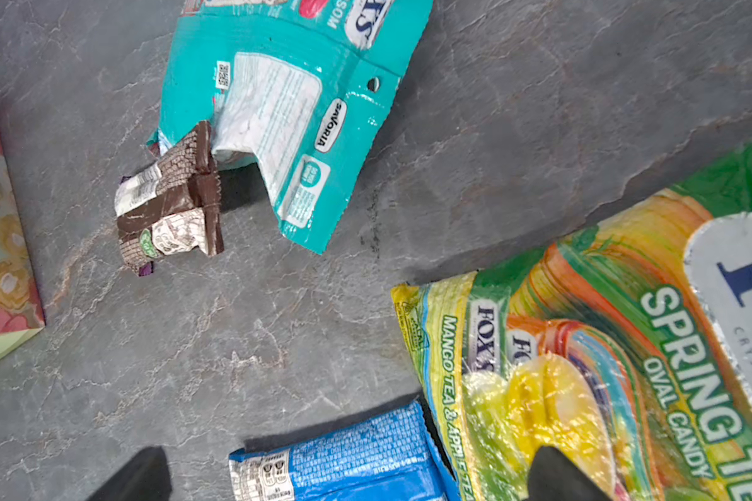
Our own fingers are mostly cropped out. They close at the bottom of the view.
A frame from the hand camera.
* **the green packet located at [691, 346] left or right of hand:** right
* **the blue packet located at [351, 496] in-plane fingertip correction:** 4mm to the right, then 104mm down
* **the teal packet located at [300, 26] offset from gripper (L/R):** 17mm to the left
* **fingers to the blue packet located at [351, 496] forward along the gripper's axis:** 61mm
